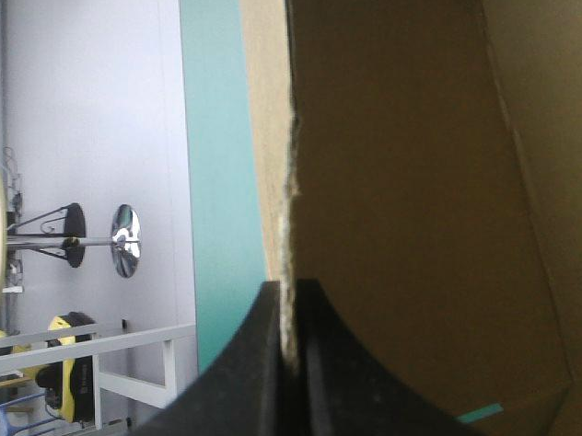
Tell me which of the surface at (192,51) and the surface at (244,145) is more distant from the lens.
the surface at (192,51)
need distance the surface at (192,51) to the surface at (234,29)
approx. 9.2 cm
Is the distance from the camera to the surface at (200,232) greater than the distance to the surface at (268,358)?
yes
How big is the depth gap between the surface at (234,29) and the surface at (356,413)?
approx. 43.5 cm
